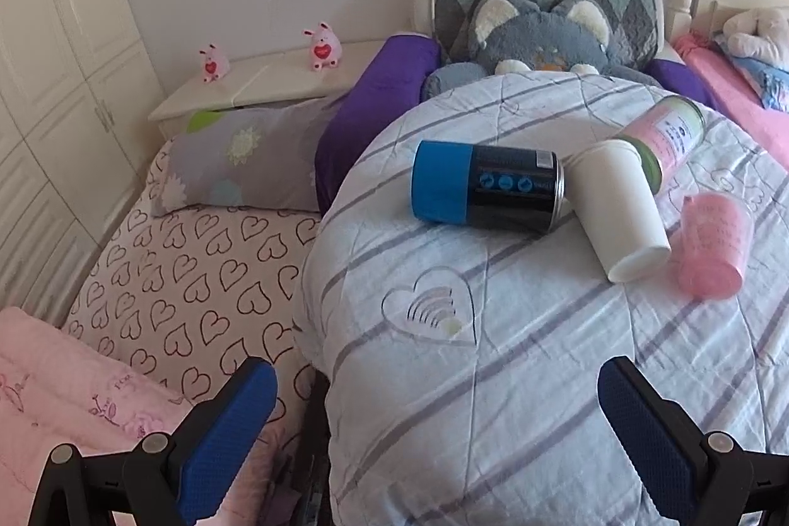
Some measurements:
Operator: The blue can at <462, 184>: how long?
Robot: around 11.0 centimeters
Operator: Which is nearest the camera out of the grey plush cushion at <252, 156> and the blue can at <462, 184>?
Robot: Pretty sure it's the blue can.
Operator: Depth to the white paper cup at <609, 193>, please.
Robot: Maybe 25.7 centimeters.
Operator: the blue can at <462, 184> how wide
Robot: 6.1 centimeters, roughly.
